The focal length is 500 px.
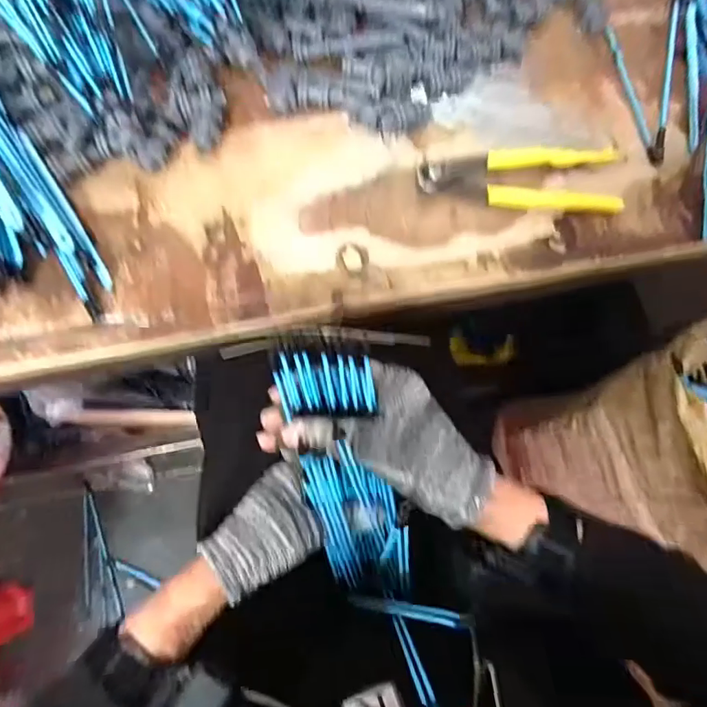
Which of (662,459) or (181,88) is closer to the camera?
(181,88)

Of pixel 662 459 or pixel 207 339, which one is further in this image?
pixel 662 459

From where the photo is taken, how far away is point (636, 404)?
21.12 inches

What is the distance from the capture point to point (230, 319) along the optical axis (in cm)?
37.6

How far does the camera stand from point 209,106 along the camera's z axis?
0.40m

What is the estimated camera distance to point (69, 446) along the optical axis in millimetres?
1097

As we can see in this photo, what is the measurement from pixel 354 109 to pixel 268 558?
0.36m

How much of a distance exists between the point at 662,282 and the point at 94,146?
3.095ft

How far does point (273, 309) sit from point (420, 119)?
20.3cm

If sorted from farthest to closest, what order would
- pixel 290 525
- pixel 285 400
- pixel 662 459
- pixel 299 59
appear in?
1. pixel 662 459
2. pixel 299 59
3. pixel 290 525
4. pixel 285 400

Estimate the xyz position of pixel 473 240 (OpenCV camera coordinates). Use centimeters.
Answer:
(9.5, -9.1, 39.7)

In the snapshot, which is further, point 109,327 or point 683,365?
point 683,365

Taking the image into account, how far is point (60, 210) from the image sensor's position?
375 mm

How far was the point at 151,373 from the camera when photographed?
3.035 ft

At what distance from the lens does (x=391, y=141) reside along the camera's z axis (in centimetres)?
42.4

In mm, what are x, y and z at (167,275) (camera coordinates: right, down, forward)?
(-143, -61, 383)

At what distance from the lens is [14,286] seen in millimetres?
376

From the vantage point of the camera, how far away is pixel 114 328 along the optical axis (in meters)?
0.37

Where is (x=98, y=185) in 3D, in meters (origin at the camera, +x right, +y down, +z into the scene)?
(-0.208, -0.138, 0.403)

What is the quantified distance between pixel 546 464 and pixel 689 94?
482 mm

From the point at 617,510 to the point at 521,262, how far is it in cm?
37.0

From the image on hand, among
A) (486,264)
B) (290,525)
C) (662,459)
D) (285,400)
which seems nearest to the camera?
(285,400)

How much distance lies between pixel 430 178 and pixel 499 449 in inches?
27.49
